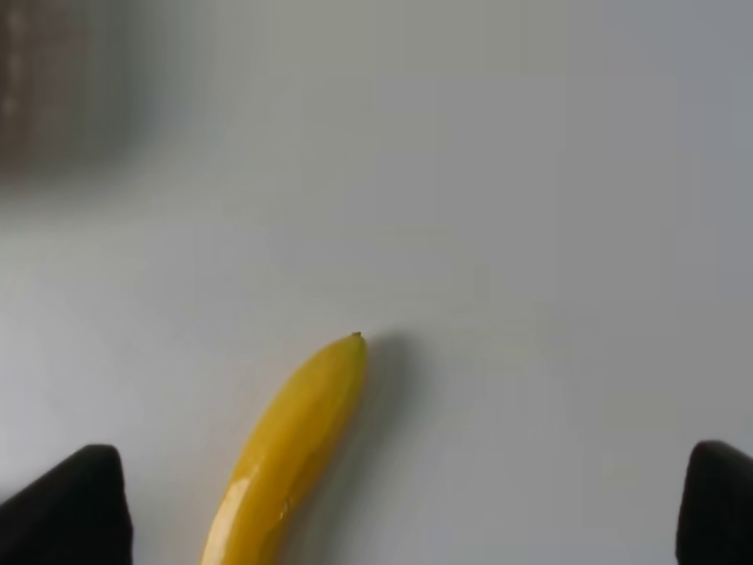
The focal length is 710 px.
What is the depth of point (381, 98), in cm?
36.2
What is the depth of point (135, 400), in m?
0.354
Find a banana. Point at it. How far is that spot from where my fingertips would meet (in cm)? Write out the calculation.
Where the fingertips would meet: at (401, 469), depth: about 12.0 cm
Banana: at (291, 444), depth: about 31.8 cm
Forward = object depth - fingertip depth = 31.8 - 12.0 = 19.8 cm
Right of the fingertips: about -4.2 cm
Down from the fingertips: about 4.0 cm
Straight-line distance = sqrt(forward^2 + right^2 + down^2) = sqrt(19.8^2 + (-4.2)^2 + 4.0^2) = 20.6 cm
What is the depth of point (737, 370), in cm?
32.4
